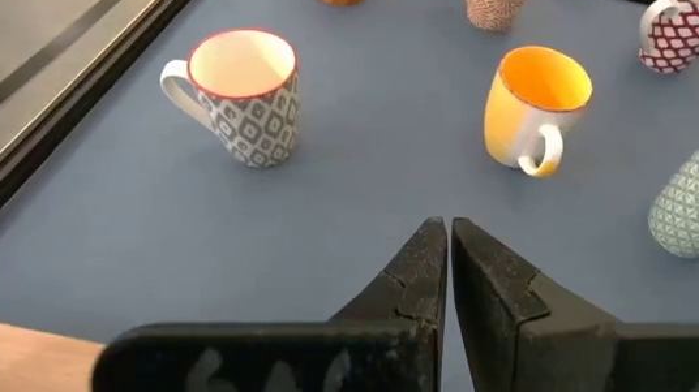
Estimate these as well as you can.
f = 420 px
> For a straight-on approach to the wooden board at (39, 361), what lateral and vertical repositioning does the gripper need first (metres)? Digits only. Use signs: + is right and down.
(-0.237, 0.146)
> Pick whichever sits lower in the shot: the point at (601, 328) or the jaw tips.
the point at (601, 328)
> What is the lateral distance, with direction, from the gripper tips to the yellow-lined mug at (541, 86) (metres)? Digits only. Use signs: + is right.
0.119
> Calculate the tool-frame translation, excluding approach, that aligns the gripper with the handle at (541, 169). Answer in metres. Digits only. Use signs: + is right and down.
(0.104, 0.078)
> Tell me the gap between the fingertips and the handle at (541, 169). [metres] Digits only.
0.283
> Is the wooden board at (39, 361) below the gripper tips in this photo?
yes
